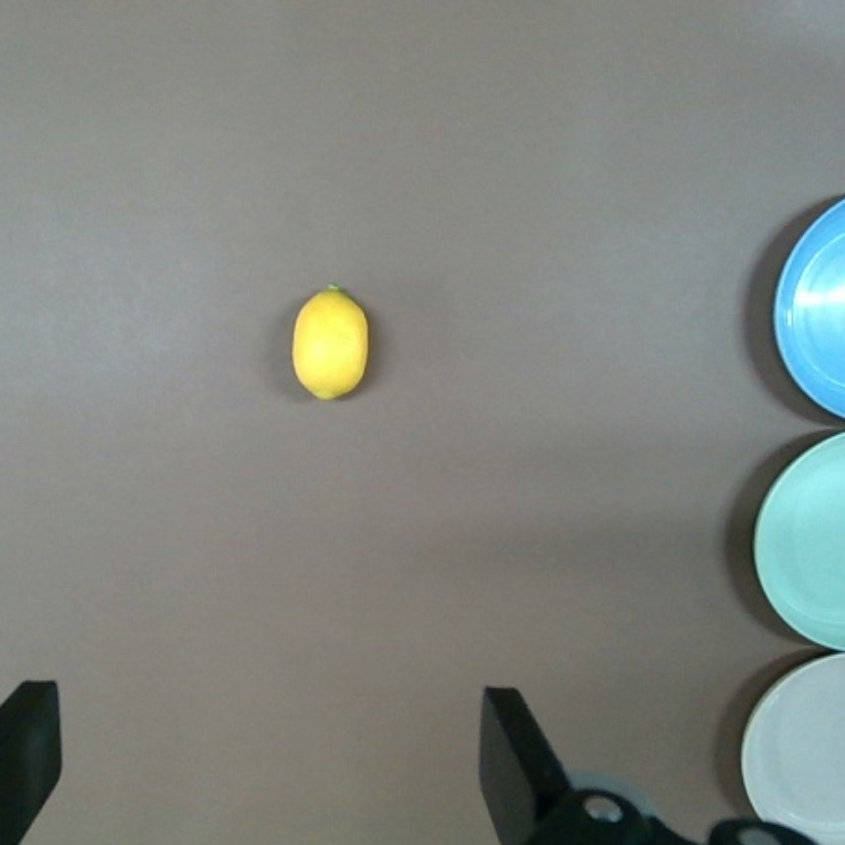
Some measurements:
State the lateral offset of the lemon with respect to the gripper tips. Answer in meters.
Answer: 0.020 right
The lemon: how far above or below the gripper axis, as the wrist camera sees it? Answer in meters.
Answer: 0.105 up
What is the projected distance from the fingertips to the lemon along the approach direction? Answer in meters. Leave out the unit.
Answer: 0.412
